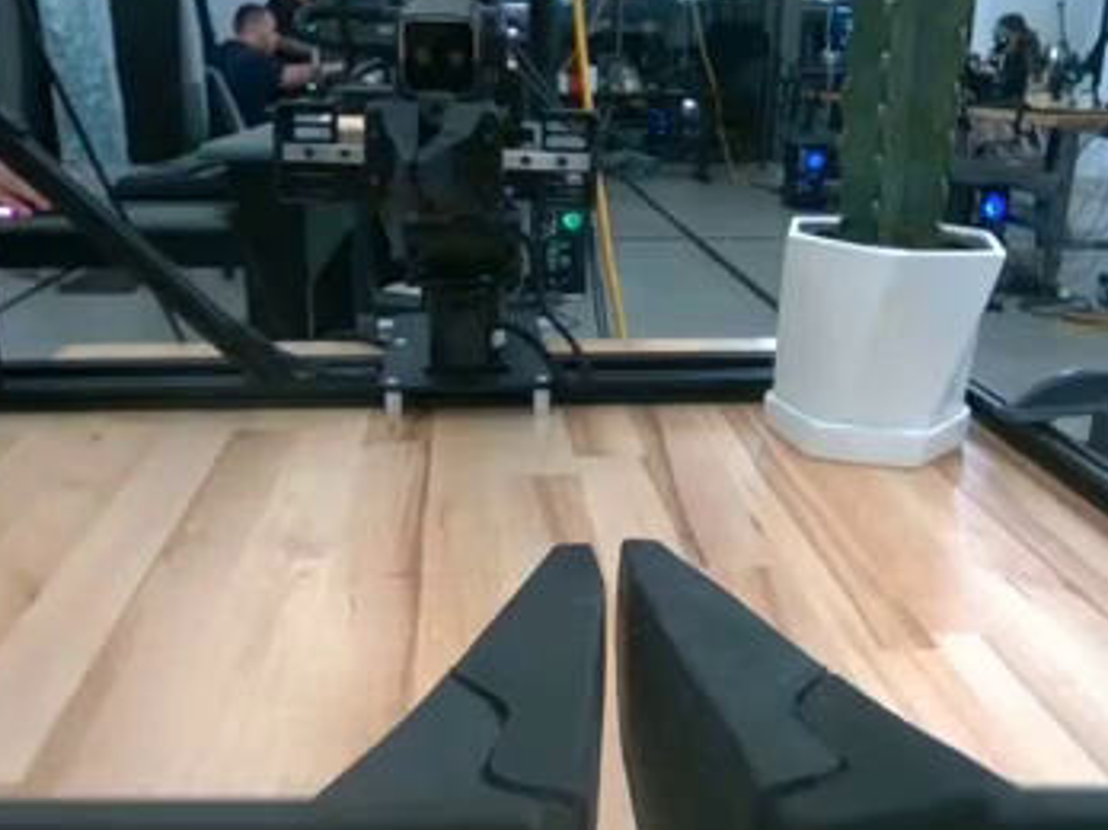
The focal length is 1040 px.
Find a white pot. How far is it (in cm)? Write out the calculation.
Position in the image: (879, 320)
Edges: (869, 460), (895, 251)
Span in pixels = √((895 - 869)² + (460 - 251)²) = 211 px
Physical span ≈ 13.4 cm
Depth = focal length · physical span / span in pixels = 1040 · 13.4 / 211 = 66.0 cm
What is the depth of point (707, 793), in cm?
7.2
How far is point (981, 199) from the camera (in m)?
5.43
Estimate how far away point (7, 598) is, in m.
0.50
